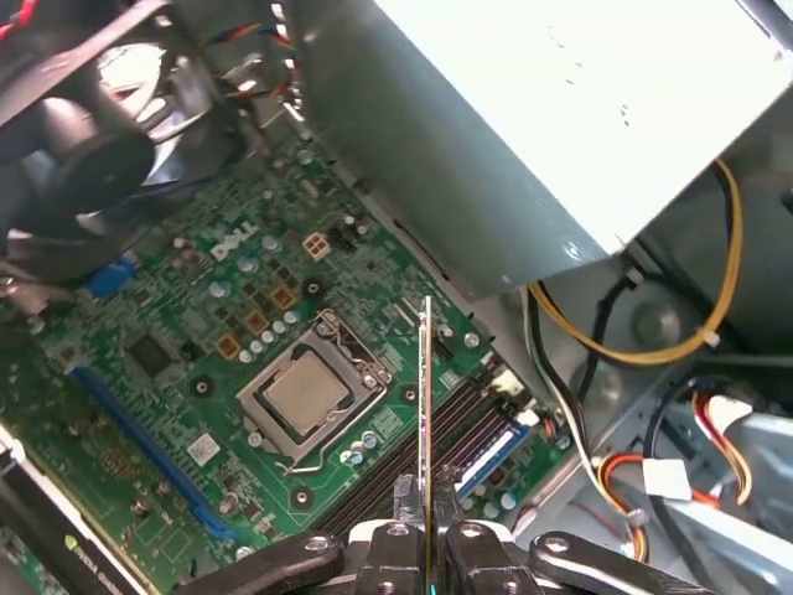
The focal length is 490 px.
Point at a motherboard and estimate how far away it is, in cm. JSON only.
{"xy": [216, 402], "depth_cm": 24.8}
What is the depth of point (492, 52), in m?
0.13
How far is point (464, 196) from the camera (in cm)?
17.3
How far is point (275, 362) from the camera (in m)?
0.25
